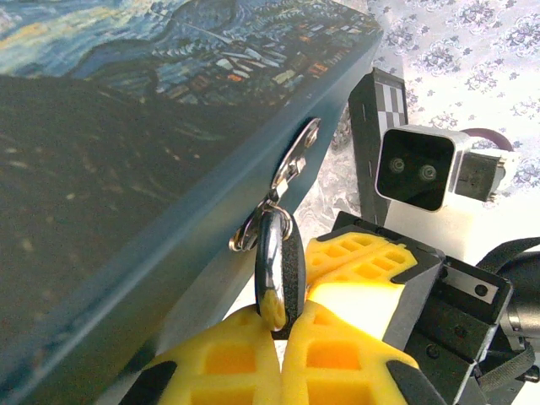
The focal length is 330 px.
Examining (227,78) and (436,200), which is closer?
(227,78)

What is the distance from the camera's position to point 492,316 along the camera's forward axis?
16.2 cm

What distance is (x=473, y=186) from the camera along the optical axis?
0.170 meters

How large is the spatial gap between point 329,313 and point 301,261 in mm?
15

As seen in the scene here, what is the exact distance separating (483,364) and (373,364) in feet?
0.810

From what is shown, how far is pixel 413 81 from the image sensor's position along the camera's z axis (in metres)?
0.637

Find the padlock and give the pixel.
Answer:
[280, 268]

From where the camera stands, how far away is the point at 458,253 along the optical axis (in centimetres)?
18.7

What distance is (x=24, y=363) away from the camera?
36 millimetres

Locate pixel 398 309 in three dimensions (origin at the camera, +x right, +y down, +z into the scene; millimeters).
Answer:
(52, 44, 136)

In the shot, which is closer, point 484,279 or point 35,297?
point 35,297

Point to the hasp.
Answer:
(291, 161)

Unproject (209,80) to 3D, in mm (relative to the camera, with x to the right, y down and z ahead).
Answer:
(-14, -27, 73)

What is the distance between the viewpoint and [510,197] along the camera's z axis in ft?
1.916

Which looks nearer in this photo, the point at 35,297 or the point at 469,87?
the point at 35,297

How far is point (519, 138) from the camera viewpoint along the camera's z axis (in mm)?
564

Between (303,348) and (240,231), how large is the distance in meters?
0.030

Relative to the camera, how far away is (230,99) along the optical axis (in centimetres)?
7.2

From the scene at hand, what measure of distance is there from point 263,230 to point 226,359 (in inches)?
1.14
